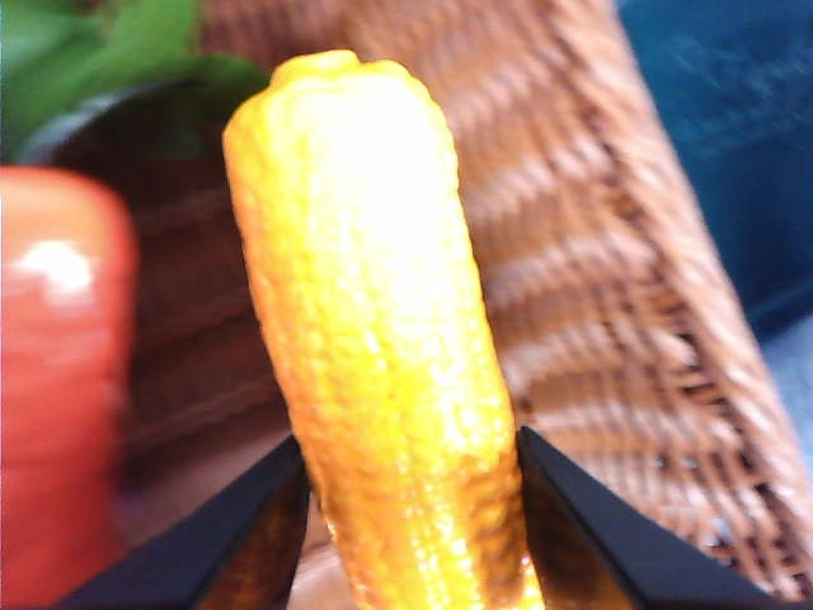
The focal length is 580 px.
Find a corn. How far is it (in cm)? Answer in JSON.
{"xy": [375, 343], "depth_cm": 9.4}
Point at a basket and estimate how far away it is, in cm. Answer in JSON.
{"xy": [597, 292], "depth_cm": 13.1}
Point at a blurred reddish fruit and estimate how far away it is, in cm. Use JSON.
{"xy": [57, 381], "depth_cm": 9.8}
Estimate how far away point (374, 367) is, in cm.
9.5
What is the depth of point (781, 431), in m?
0.124
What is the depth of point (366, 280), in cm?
9.2
